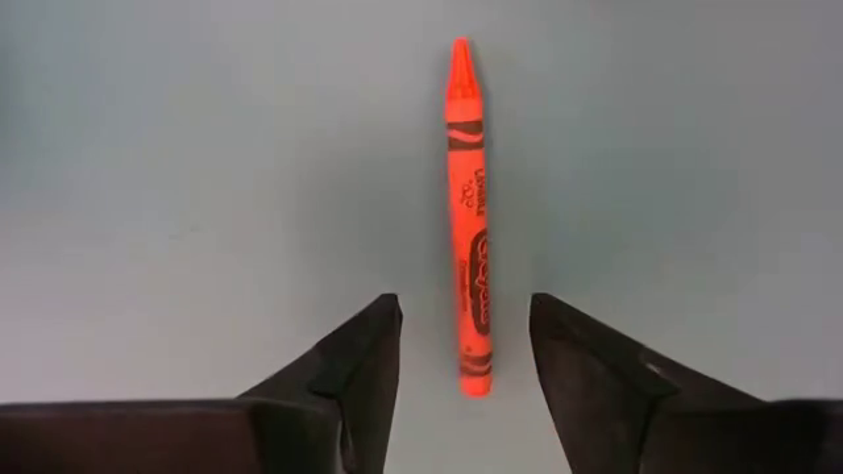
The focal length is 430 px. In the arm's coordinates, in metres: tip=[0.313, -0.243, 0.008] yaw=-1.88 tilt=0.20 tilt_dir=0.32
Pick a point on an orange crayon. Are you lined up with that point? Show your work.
Orange crayon: at (468, 224)
Going straight down, the gripper lands at: (464, 314)
Offset right in the image ~ 0.000 m
Offset up in the image ~ 0.024 m
Image right, in the arm's axes = (cos(yaw), sin(yaw)) = (cos(-1.88), sin(-1.88)) = (-0.304, -0.953)
Image up, in the arm's axes = (-sin(yaw), cos(yaw)) = (0.953, -0.304)
Move = offset right * image right + offset up * image up = 0.000 * (-0.304, -0.953) + 0.024 * (0.953, -0.304) = (0.023, -0.007) m
Goal = tip + move = (0.313, -0.243) + (0.023, -0.007) = (0.336, -0.250) m
Length of the move = sqrt(0.023**2 + (-0.007)**2) = 0.024 m
Lined up (within 0.02 m)? 0.024 >= 0.02, so no
